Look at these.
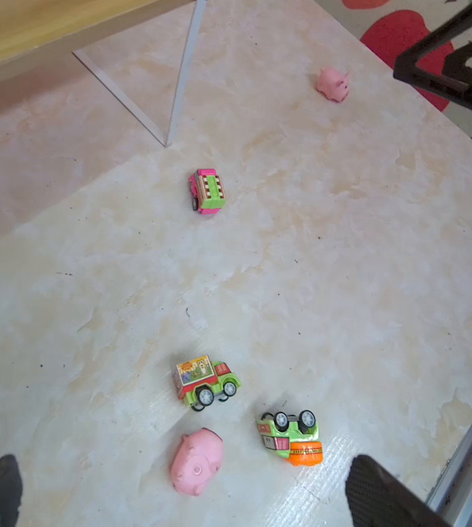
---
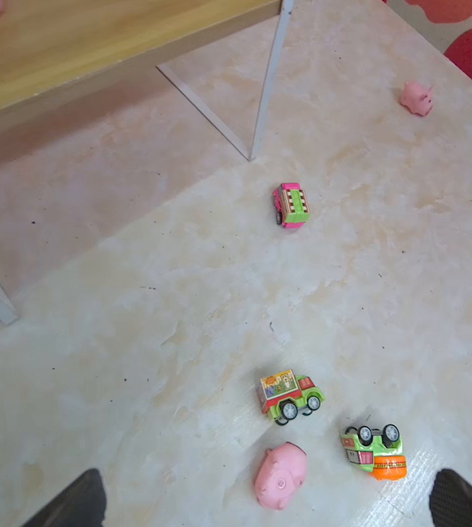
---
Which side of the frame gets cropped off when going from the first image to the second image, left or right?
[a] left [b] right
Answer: [b] right
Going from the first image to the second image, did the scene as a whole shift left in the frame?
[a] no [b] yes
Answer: [a] no
